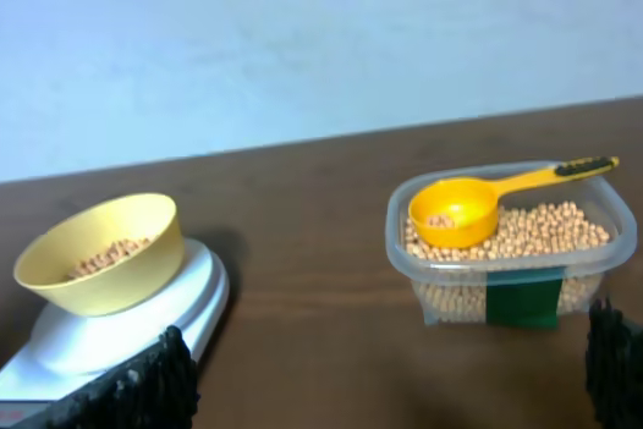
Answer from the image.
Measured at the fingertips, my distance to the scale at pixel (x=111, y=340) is 26.9 cm.
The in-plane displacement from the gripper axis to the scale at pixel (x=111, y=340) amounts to 18.9 cm left and 12.4 cm down.
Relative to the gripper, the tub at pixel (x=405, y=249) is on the right.
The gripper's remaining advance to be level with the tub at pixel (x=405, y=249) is 17.1 cm.
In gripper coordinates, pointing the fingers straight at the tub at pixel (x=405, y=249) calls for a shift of 1.9 cm right and 6.4 cm down.
